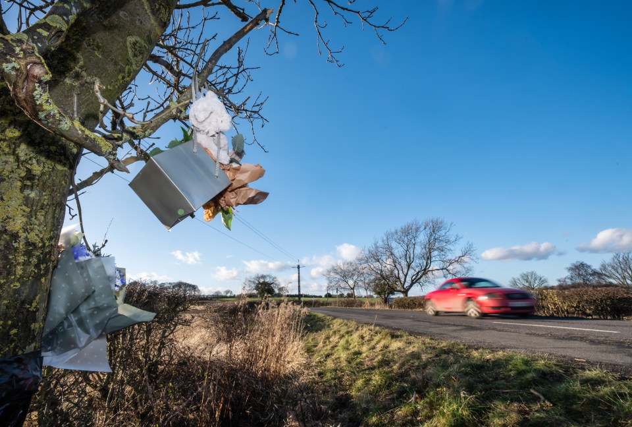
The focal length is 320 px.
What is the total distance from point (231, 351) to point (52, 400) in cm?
175

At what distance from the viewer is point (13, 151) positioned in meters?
0.81

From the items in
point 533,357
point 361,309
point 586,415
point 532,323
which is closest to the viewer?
point 586,415

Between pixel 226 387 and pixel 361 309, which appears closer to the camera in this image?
pixel 226 387

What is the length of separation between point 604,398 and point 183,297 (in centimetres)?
465

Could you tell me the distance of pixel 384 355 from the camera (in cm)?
561

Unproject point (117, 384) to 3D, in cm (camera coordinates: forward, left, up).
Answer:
(314, 195, -168)

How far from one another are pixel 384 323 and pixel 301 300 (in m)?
21.3

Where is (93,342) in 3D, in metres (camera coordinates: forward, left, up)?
(0.96, 0.67, -0.39)

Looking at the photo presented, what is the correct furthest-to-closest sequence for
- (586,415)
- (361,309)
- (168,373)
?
1. (361,309)
2. (168,373)
3. (586,415)

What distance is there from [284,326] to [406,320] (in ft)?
22.0

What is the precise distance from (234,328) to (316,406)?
11.5ft

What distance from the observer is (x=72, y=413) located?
2.83 metres

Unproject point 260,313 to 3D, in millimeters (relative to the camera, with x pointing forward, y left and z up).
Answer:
(5465, 951, -1717)

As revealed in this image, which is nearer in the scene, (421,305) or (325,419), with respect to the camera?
(325,419)

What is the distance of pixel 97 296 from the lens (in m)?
0.98

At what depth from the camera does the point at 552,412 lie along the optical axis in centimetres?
284

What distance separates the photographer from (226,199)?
1098 millimetres

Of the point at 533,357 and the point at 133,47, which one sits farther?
the point at 533,357

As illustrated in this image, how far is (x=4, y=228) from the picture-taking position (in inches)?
30.5

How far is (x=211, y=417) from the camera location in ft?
10.6

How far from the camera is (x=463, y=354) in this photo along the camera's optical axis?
15.5 feet

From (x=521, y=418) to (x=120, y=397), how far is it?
3729 mm
